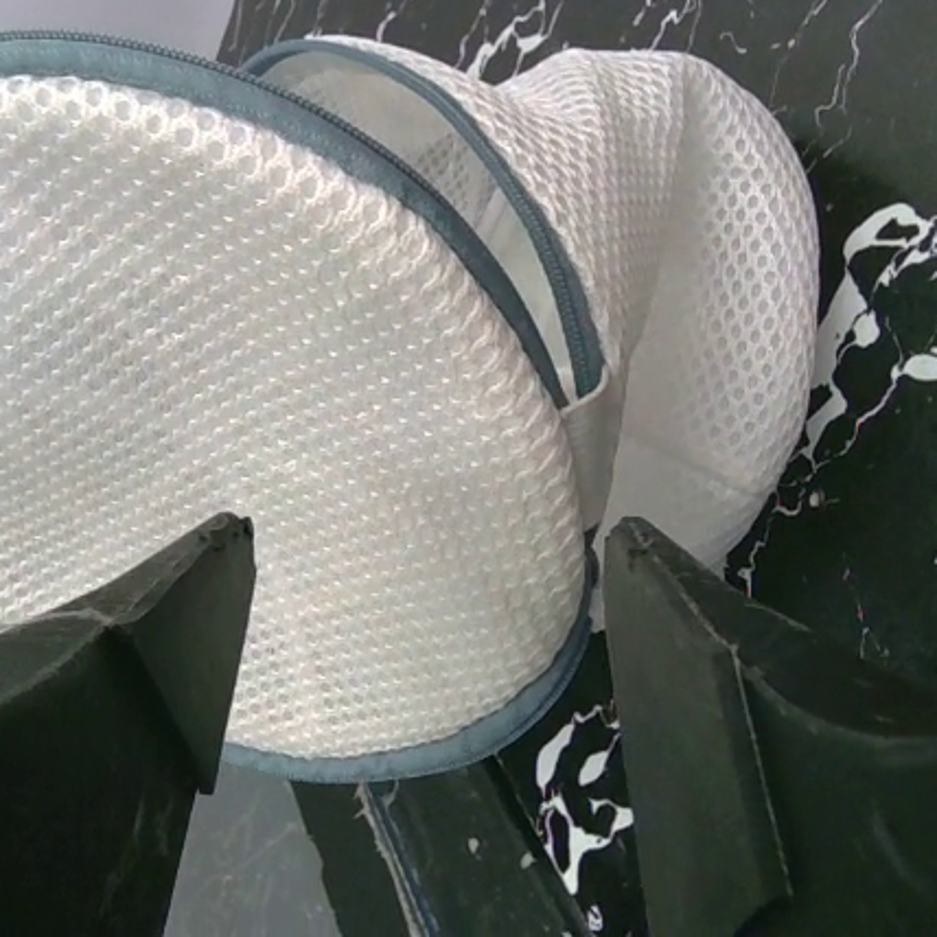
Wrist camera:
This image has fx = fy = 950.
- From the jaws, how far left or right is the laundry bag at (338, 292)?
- I'd say 1.2 cm left.
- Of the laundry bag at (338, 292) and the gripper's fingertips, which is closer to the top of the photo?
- The laundry bag at (338, 292) is closer to the top edge than the gripper's fingertips.
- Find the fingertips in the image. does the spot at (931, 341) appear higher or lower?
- In the image, the spot at (931, 341) appears higher than the fingertips.
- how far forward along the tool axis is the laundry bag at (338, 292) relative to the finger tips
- Around 2.6 cm to go.
